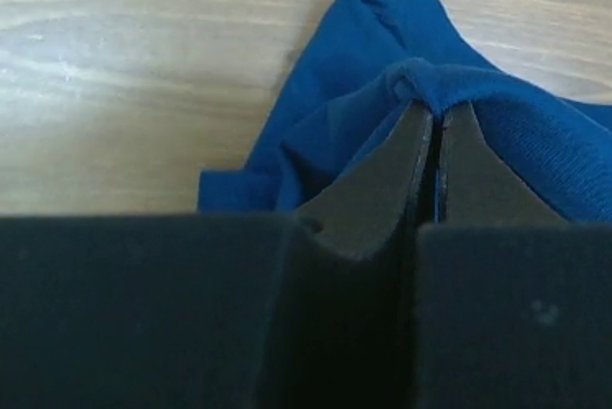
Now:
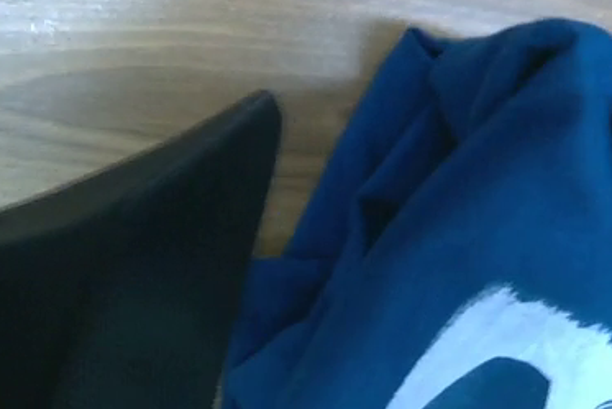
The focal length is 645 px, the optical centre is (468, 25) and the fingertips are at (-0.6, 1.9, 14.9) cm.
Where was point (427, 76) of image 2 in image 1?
[359, 21]
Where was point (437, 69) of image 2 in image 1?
[367, 14]
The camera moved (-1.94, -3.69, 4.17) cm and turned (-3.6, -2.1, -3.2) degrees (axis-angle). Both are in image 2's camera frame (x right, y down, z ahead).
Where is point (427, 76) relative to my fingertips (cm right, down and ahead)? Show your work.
Same point in image 1: (359, 21)
Lens distortion: small
With the camera's turn undone = (359, 21) rotated by (3.6, 2.1, 3.2) degrees = (384, -25)
Disparity in y = -25 - 76 = -101 px
Pixels from centre = -25 - 25 = -50 px
Depth = (focal length * move down - pixels from centre * move ahead) / disparity = (645 * (-3.69) - (-50) * 4.17) / (-101) = (-2380.05 - (-208.5)) / (-101) = -2171.55 / (-101) = 21.5 cm
Right of the camera = (x - centre x) * depth / focal length = (427 - 468) * 21.5 / 645 = -1.4 cm
Down from the camera = (y - centre y) * depth / focal length = (76 - 25) * 21.5 / 645 = 1.7 cm
From the fingertips = (right, down, depth) - fingertips = (-1.4, 1.7, 21.5) - (-0.6, 1.9, 14.9) = (-0.8, -0.2, 6.6) cm
Between the fingers? no
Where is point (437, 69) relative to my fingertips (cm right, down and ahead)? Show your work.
Same point in image 1: (367, 14)
Lens distortion: small
With the camera's turn undone = (367, 14) rotated by (3.6, 2.1, 3.2) degrees = (393, -31)
Disparity in y = -31 - 69 = -100 px
Pixels from centre = -31 - 25 = -56 px
Depth = (focal length * move down - pixels from centre * move ahead) / disparity = (645 * (-3.69) - (-56) * 4.17) / (-100) = (-2380.05 - (-233.52)) / (-100) = -2146.53 / (-100) = 21.5 cm
Right of the camera = (x - centre x) * depth / focal length = (437 - 468) * 21.5 / 645 = -1.0 cm
Down from the camera = (y - centre y) * depth / focal length = (69 - 25) * 21.5 / 645 = 1.5 cm
From the fingertips = (right, down, depth) - fingertips = (-1.0, 1.5, 21.5) - (-0.6, 1.9, 14.9) = (-0.4, -0.4, 6.6) cm
Between the fingers? no
